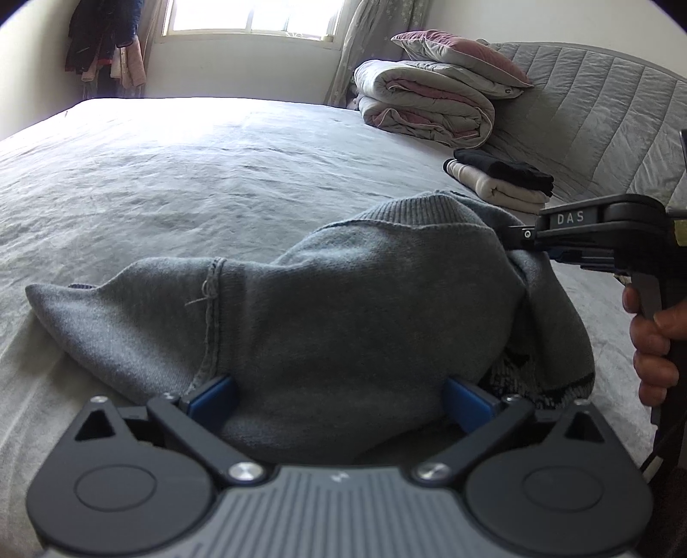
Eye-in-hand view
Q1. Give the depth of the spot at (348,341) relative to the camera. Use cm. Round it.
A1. I'd say 14cm.

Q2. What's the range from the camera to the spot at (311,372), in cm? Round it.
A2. Depth: 14cm.

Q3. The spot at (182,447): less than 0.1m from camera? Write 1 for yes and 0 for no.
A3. 1

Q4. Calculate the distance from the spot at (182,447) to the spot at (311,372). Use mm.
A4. Roughly 74mm in a straight line.

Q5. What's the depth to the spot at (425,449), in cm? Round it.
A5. 14cm or so.

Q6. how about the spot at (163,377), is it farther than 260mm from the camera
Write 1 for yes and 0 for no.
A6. 0

